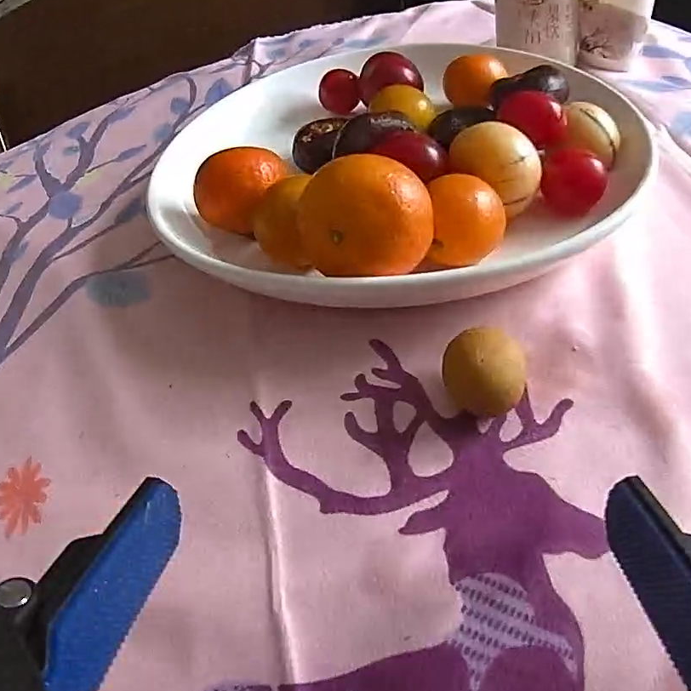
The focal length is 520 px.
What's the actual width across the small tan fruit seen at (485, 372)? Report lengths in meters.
0.027 m.
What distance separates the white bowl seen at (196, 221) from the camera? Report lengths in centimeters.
22.9 cm.
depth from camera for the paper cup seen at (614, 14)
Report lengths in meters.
0.311 m.
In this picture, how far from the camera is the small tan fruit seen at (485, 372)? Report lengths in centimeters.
15.4 cm.
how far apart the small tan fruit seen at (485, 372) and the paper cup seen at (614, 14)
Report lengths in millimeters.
329 mm.
